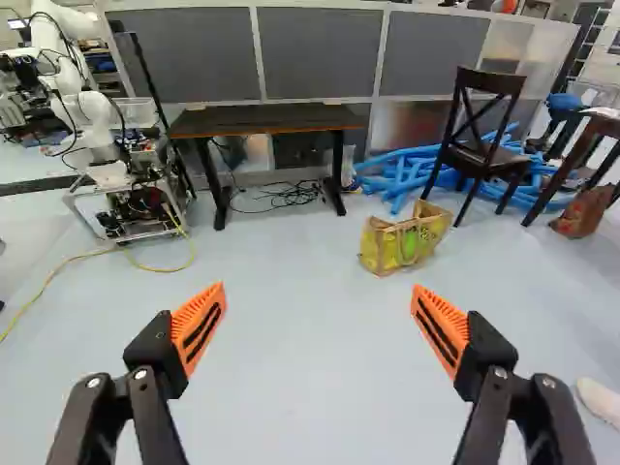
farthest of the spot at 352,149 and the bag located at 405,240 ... The spot at 352,149
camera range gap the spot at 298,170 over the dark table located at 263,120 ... 0.74 meters
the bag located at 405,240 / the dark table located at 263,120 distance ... 1.09 meters
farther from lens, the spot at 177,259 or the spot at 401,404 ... The spot at 177,259
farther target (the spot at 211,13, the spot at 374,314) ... The spot at 211,13
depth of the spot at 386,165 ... 2.19 meters
